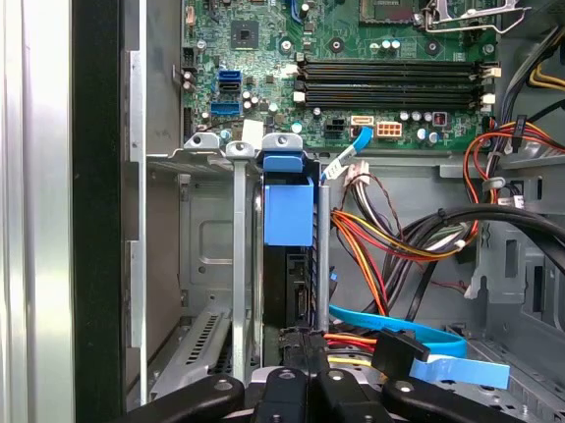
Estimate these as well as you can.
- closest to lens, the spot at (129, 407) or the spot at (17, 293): the spot at (129, 407)
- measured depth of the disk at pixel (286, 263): 174 millimetres
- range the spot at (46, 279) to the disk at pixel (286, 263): 260 millimetres
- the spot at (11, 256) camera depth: 327 millimetres
